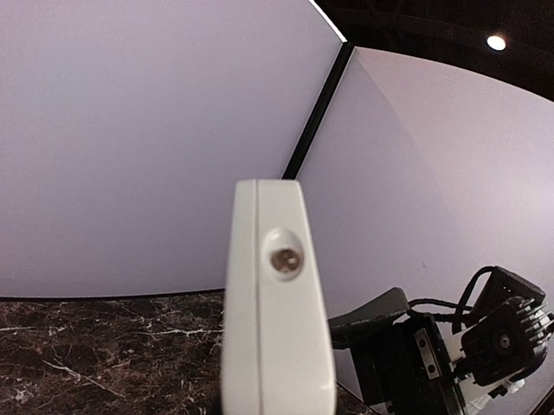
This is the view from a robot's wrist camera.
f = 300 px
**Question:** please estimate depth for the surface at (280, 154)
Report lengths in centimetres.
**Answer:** About 93 centimetres from the camera.

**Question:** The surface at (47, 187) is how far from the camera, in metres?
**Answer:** It's about 0.47 metres away.

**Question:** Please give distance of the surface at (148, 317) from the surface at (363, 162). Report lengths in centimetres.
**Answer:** It's about 73 centimetres.

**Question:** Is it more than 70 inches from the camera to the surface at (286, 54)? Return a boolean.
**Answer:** false

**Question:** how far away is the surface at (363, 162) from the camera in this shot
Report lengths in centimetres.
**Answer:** Depth: 84 centimetres.

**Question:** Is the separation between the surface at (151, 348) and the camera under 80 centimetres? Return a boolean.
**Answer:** true

